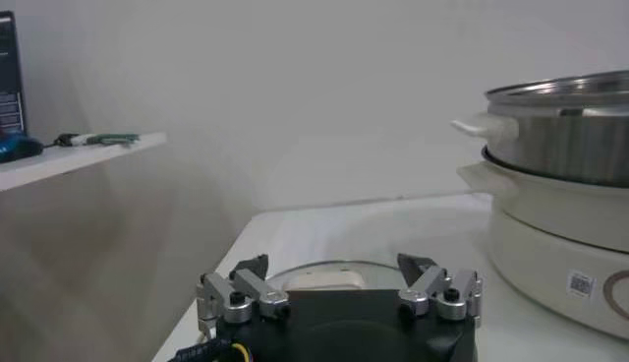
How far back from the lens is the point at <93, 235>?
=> Approximately 78 centimetres.
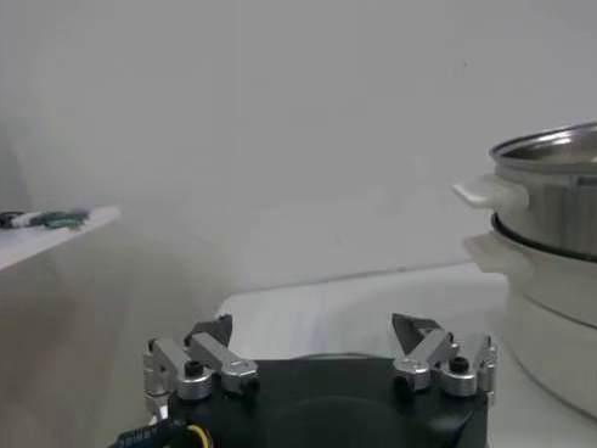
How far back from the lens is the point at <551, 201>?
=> Approximately 31 centimetres.
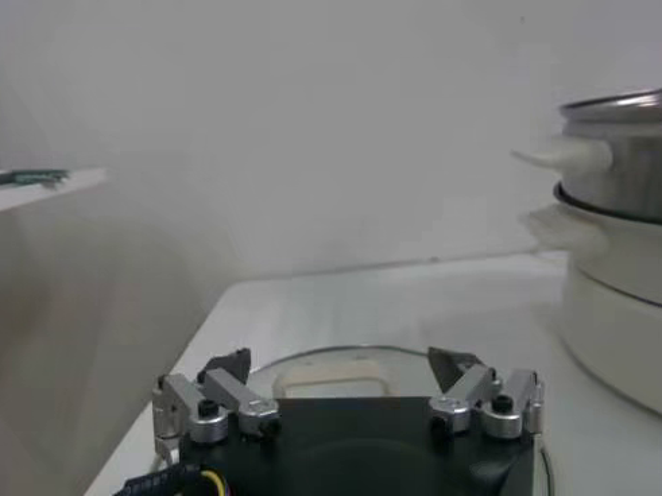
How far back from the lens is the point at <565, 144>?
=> Approximately 33 centimetres.
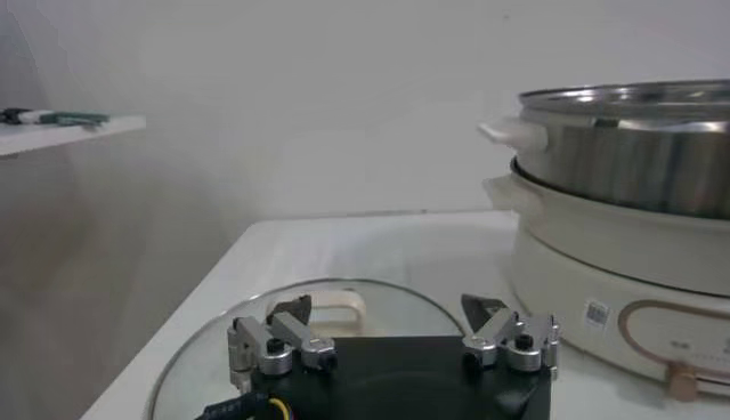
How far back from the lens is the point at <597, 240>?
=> Approximately 29 centimetres.
